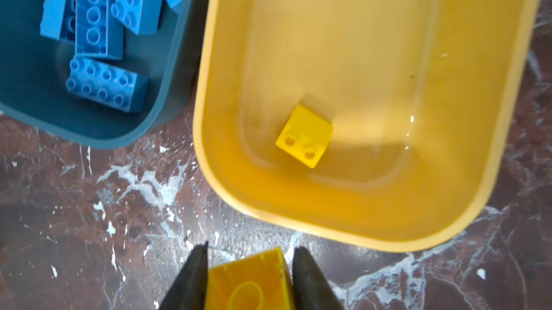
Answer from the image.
Question: Horizontal position check: is the yellow tub @ column 374, row 5 right or left of the teal container @ column 19, row 61 in the image?
Answer: right

Question: To reach the blue lego @ column 102, row 82, which way would the teal container @ column 19, row 61 need to slide across the image, right or left?
Answer: right

Question: Which way across the photo must the yellow tub @ column 374, row 5 be dragged so that it reaches the blue studded rectangular brick @ column 57, row 26? Answer right or left.
Answer: left

Question: For moving the blue studded rectangular brick @ column 57, row 26 to the blue lego @ column 102, row 82, state the direction in the image: up or down.
Answer: down

Question: With respect to the teal container @ column 19, row 61, does the yellow tub @ column 374, row 5 appear down or up in the frame?
Answer: up

